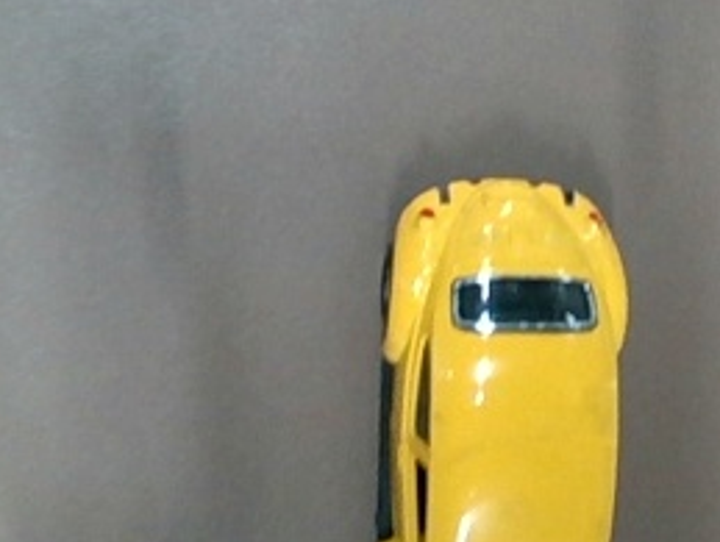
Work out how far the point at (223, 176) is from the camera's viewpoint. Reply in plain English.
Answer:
Approximately 22 cm.
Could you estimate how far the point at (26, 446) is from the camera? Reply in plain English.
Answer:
The camera is 23 cm from the point at (26, 446).
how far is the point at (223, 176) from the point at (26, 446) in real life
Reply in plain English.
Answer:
They're about 7 cm apart.
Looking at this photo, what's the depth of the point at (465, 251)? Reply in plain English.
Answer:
The depth is 20 cm.
